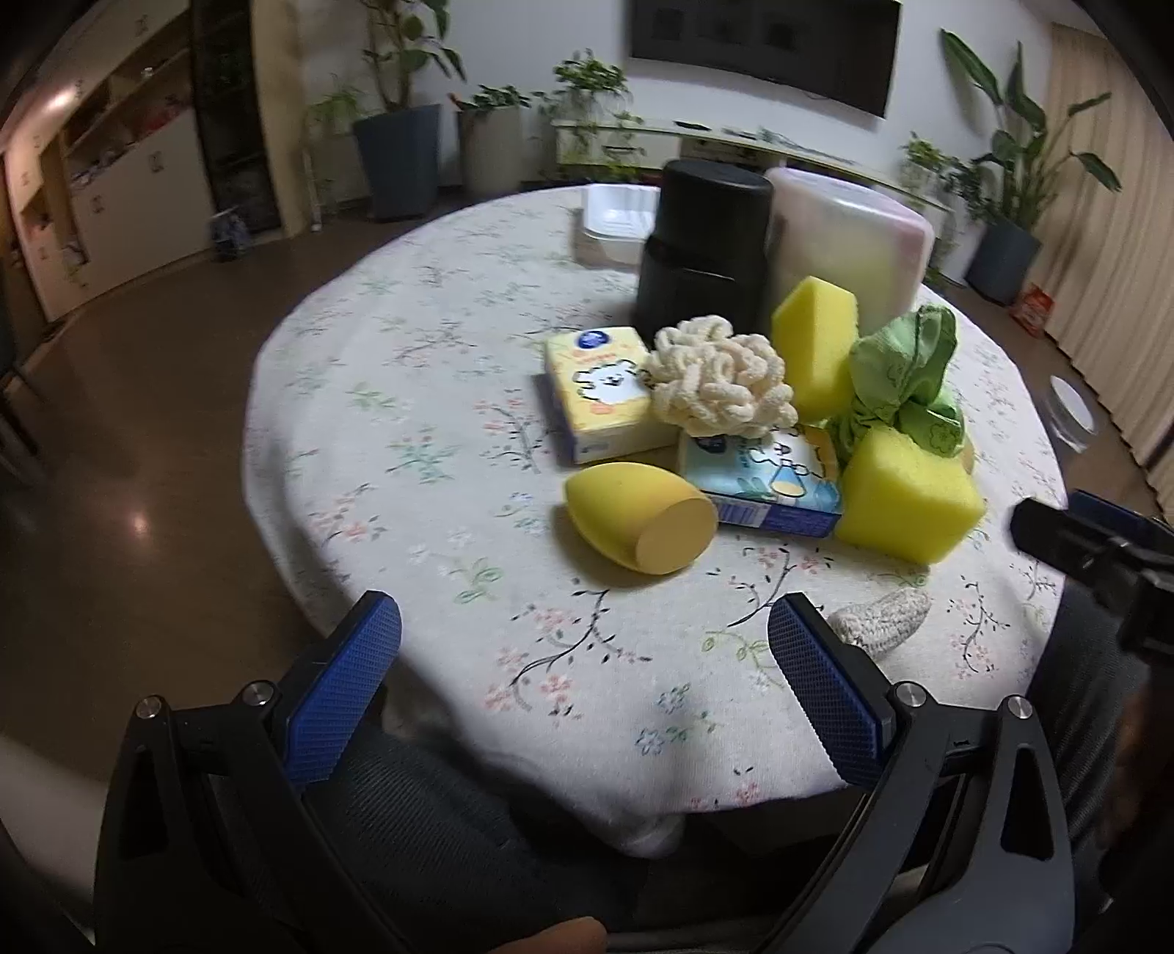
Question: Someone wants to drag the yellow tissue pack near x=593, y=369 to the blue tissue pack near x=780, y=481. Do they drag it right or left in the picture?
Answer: right

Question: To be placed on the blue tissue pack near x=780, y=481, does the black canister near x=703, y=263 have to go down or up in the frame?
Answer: down

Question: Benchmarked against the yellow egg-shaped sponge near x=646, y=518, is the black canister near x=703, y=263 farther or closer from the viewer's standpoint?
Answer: farther

